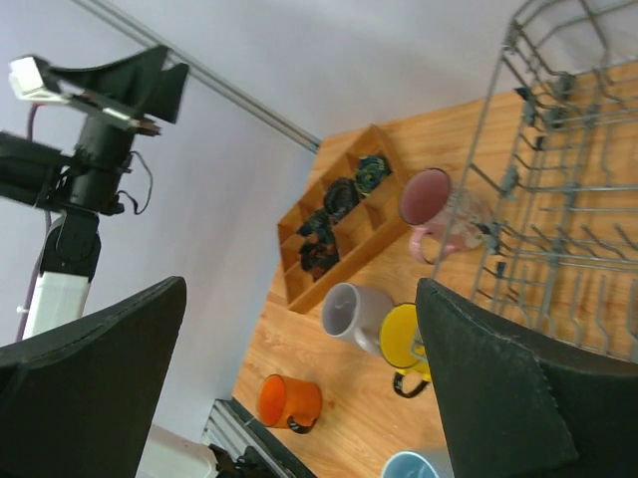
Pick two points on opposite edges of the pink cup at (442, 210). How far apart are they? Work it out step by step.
Real span: about 13.2 cm
Opposite edges: (427, 169), (458, 251)
Apparent span = sqrt((458 - 427)^2 + (251 - 169)^2) = 88 px
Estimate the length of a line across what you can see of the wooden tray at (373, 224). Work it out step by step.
Real span: about 35.3 cm
Opposite edges: (285, 280), (402, 163)
Apparent span = sqrt((402 - 285)^2 + (280 - 163)^2) = 165 px
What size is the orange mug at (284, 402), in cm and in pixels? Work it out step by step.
Real span: about 11.4 cm
Opposite edges: (260, 397), (320, 410)
Apparent span = sqrt((320 - 260)^2 + (410 - 397)^2) = 61 px
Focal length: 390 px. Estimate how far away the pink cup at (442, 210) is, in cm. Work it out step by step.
Distance from the camera = focal length * real span / apparent span = 390 * 13.2 / 88 = 58.5 cm
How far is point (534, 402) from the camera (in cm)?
7.0
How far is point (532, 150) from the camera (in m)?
0.564
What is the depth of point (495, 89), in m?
0.644
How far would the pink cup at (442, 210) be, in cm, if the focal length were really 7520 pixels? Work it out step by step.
Distance from the camera = focal length * real span / apparent span = 7520 * 13.2 / 88 = 1128.0 cm
